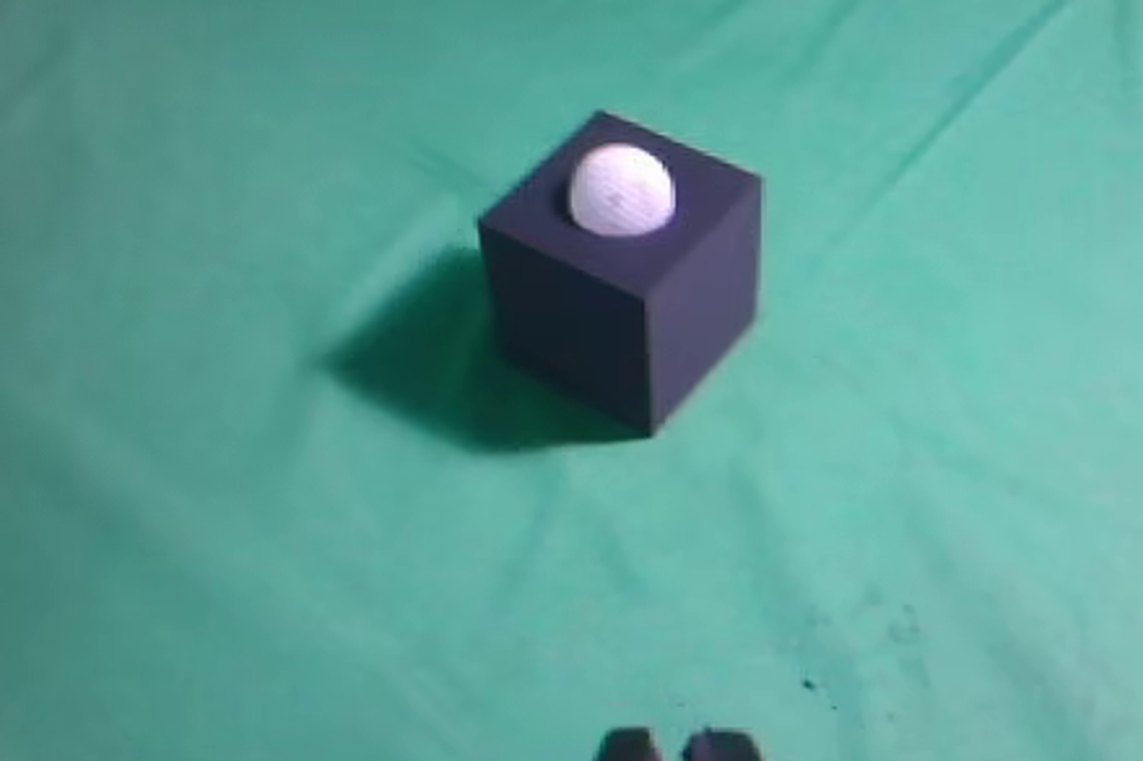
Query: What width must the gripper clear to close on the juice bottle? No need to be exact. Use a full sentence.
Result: I can't spot any juice bottle.
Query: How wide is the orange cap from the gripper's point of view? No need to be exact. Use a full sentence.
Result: I don't see the orange cap anywhere in the frame.
Query: i wonder if the cube is wider than 6.9 cm
Yes or no?
Result: yes
Query: Where in the image can you see a ball?
Result: (622, 188)
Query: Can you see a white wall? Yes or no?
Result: no
